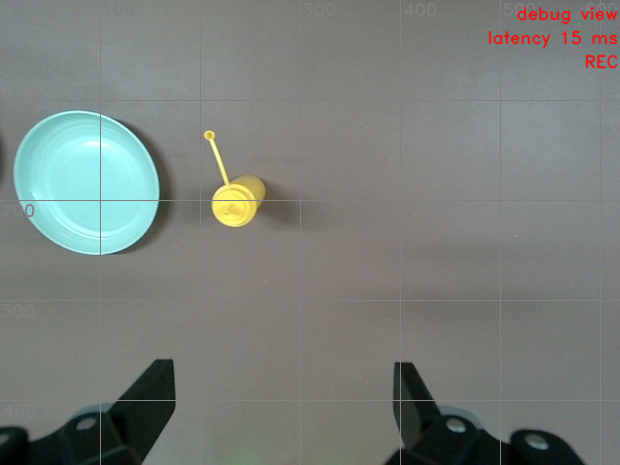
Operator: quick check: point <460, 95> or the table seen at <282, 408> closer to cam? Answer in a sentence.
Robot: Between point <460, 95> and the table seen at <282, 408>, the one closer to the camera is point <460, 95>.
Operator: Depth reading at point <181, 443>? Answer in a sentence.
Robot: In this image, the depth of point <181, 443> is roughly 25.1 in.
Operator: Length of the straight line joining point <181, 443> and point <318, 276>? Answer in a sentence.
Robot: As the crow flies, point <181, 443> to point <318, 276> is 15.0 in.
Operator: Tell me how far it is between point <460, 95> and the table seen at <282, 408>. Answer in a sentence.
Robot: The distance from point <460, 95> to the table seen at <282, 408> is 21.9 in.
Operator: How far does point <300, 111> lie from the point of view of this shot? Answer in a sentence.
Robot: Relative to the camera, point <300, 111> sits at a depth of 20.4 in.
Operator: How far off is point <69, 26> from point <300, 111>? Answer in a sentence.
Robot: The distance separating point <300, 111> and point <69, 26> is roughly 12.9 in.
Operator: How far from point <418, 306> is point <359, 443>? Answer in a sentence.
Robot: Point <418, 306> lies at a distance from point <359, 443> of about 10.5 in.
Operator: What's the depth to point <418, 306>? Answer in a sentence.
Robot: The camera is separated from point <418, 306> by 23.0 in.
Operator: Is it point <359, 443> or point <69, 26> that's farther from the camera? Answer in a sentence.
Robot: Seen from the camera, of point <359, 443> and point <69, 26> the further one is point <359, 443>.
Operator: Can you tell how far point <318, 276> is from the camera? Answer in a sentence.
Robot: The image puts point <318, 276> at a depth of 22.5 in.
